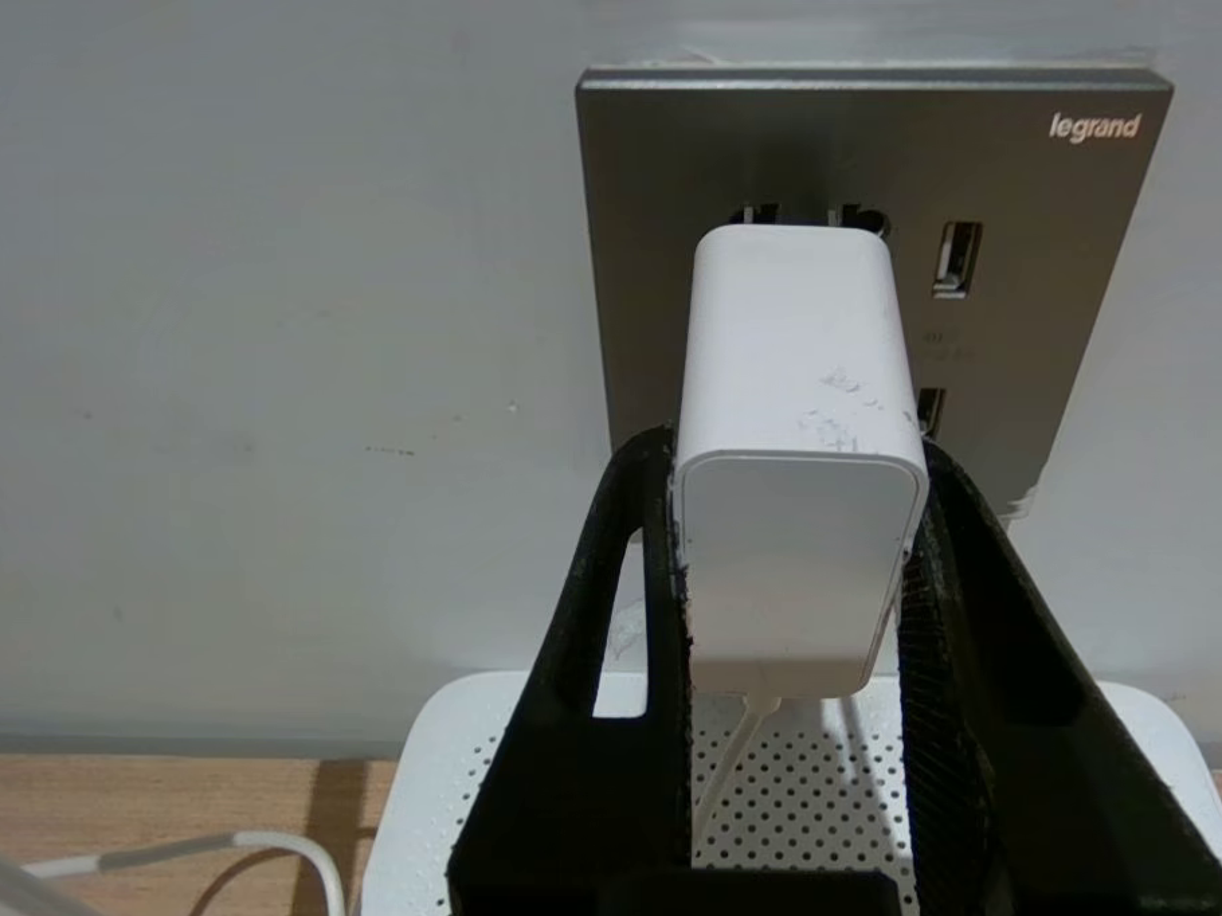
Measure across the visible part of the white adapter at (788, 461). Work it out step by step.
Actual size: about 2.9 cm
Edge pixels: (676, 461), (924, 461)
Apparent size = 924 - 676 = 248 px
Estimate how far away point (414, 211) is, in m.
0.146
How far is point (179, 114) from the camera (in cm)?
13.6
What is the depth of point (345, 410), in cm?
17.5
